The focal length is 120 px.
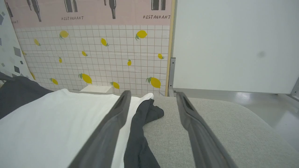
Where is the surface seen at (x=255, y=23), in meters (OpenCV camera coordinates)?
(0.811, -0.458, 0.830)

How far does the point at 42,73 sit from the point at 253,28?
72.47 inches

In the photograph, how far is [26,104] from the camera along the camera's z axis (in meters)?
0.337

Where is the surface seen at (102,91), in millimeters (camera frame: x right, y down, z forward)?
(-376, 68, 924)

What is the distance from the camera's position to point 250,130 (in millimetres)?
261

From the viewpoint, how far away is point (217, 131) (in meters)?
0.259

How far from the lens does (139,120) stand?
257mm

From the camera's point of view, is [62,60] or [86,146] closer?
[86,146]

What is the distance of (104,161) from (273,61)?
1400 millimetres

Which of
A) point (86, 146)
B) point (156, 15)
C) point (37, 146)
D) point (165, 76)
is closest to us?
point (86, 146)

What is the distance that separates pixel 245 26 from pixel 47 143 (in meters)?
1.264

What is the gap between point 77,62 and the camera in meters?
0.958

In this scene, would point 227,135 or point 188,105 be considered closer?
point 188,105

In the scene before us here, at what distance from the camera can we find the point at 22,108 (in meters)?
0.324

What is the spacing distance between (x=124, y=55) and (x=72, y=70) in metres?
0.506

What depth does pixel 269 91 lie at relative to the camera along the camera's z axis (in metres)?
1.036

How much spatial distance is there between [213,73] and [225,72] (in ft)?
0.313

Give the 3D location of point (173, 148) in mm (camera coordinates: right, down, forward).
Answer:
(48, 124, 220)

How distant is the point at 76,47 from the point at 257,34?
4.680ft

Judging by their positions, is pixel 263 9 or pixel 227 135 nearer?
pixel 227 135

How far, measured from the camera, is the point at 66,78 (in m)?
1.037

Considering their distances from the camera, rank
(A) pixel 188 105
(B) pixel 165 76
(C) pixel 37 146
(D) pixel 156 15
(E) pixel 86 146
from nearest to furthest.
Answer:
(E) pixel 86 146
(A) pixel 188 105
(C) pixel 37 146
(D) pixel 156 15
(B) pixel 165 76

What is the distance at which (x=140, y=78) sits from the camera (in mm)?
945
